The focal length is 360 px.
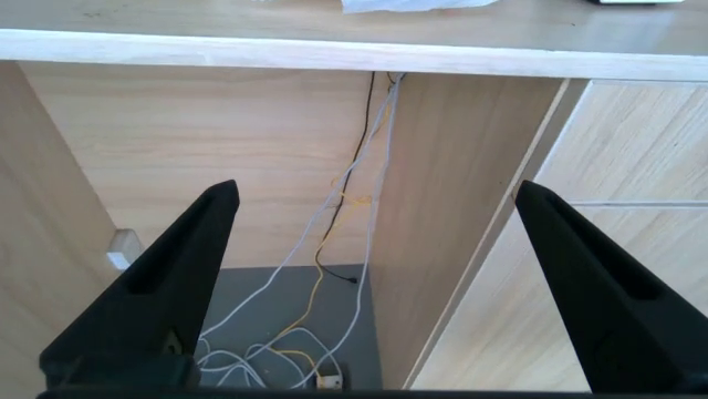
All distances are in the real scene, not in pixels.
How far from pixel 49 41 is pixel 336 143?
637 millimetres

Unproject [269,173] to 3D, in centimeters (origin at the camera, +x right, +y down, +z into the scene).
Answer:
(-20.6, -9.0, 88.2)

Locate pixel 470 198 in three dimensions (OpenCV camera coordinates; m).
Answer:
(0.141, -0.014, 0.436)

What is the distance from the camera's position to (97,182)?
85.3 cm

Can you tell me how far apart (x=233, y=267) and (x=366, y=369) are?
50.9 cm

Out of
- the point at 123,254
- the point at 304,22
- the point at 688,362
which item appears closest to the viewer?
the point at 688,362

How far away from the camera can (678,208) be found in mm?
401

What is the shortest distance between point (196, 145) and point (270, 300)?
19.91 inches

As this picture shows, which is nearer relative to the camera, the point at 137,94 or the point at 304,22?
the point at 304,22

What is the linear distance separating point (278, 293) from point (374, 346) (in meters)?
0.324

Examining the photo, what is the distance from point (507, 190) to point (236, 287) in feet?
3.073

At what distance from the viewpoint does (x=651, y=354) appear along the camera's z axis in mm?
74

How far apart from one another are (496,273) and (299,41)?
1.102ft

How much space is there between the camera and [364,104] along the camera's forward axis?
30.01 inches

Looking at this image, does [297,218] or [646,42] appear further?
[297,218]

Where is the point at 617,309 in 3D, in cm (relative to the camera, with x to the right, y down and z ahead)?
(6.1, 2.3, 8.3)

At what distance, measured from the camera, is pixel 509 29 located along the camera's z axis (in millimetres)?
247

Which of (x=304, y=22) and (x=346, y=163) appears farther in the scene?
(x=346, y=163)

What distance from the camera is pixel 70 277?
0.775 metres

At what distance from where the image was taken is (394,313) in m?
0.833

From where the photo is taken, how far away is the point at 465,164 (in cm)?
44.9

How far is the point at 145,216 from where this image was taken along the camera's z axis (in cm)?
95.2

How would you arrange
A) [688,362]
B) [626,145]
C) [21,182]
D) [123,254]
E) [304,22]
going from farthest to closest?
[123,254] > [21,182] > [626,145] > [304,22] > [688,362]
